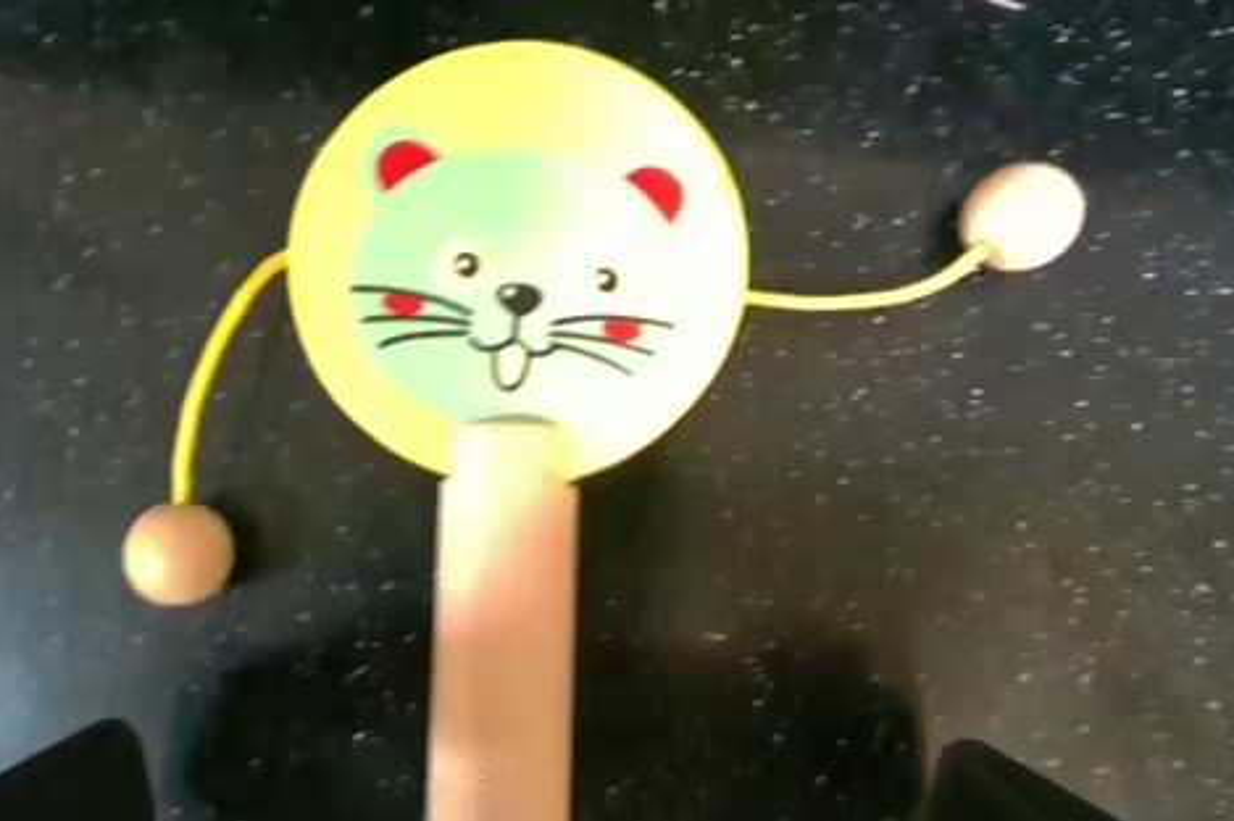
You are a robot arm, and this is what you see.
Question: After a 180-degree roll of the camera about its lens axis, is the wooden handle pictured to the right or left of the small wooden bead seen at (1024, 209)? Format: JSON
Answer: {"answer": "right"}

Question: Reading the scene left to right like a line of text, which comes first, the rattle toy or the small wooden bead seen at (1024, 209)? Format: JSON
Answer: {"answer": "the rattle toy"}

